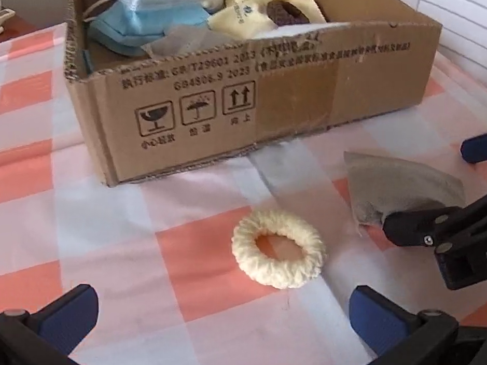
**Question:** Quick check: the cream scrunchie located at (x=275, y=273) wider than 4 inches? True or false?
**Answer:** false

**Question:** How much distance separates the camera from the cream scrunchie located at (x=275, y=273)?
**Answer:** Along the camera's viewing axis, the cream scrunchie located at (x=275, y=273) is 17.9 centimetres out.

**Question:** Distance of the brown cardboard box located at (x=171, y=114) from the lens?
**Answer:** Along the camera's viewing axis, the brown cardboard box located at (x=171, y=114) is 20.6 centimetres out.

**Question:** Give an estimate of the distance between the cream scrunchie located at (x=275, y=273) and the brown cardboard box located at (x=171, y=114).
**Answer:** Taking depth into account, the cream scrunchie located at (x=275, y=273) and the brown cardboard box located at (x=171, y=114) are 10.0 centimetres apart.

